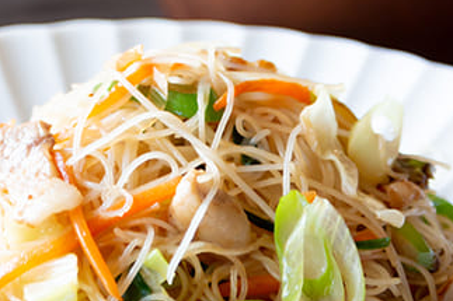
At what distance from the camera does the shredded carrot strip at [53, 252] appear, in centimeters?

Around 41.0 centimeters

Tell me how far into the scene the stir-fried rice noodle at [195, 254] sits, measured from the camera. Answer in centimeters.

Around 41.3 centimeters

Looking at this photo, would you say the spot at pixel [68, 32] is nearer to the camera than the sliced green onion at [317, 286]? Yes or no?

No

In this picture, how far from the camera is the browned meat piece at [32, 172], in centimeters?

Around 41.9 centimeters

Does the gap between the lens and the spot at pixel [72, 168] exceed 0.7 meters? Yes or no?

No

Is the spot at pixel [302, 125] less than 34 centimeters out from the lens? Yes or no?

No

